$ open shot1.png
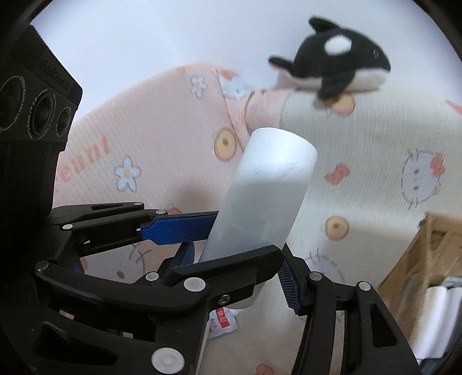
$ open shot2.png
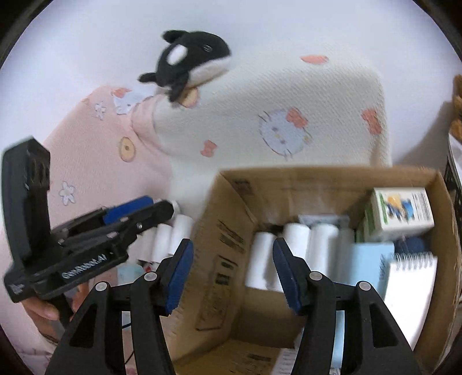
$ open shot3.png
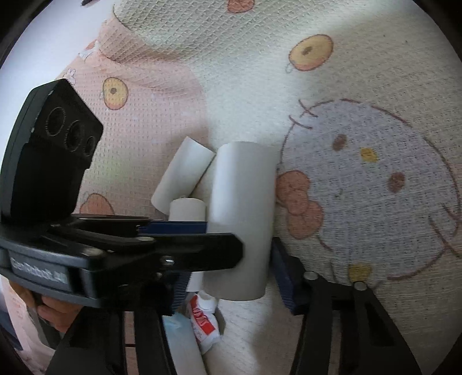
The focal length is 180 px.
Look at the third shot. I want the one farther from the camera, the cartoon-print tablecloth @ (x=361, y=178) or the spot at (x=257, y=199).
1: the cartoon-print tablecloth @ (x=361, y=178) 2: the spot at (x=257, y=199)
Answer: 2: the spot at (x=257, y=199)
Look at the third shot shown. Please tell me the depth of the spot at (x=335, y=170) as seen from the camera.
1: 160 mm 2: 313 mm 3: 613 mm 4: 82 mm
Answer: 4: 82 mm
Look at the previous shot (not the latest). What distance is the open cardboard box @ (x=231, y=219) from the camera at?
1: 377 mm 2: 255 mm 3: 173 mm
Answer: 2: 255 mm
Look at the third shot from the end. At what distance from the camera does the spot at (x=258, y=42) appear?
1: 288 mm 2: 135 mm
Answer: 1: 288 mm
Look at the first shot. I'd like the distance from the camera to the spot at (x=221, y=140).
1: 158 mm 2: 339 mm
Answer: 2: 339 mm
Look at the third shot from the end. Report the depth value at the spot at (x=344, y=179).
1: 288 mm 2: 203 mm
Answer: 1: 288 mm
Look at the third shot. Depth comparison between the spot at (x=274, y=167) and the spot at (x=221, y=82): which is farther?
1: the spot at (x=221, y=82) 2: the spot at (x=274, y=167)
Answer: 1: the spot at (x=221, y=82)
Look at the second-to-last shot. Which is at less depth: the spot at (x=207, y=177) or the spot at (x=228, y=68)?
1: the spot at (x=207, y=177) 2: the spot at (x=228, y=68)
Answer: 2: the spot at (x=228, y=68)
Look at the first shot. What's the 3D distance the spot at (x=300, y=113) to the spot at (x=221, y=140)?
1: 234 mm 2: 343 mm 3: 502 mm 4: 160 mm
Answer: 4: 160 mm
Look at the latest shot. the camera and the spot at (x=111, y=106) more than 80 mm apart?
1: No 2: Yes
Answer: 2: Yes
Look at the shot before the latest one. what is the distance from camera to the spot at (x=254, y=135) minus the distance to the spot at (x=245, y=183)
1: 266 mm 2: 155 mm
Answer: 2: 155 mm
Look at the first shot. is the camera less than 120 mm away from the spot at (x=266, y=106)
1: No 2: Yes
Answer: 1: No
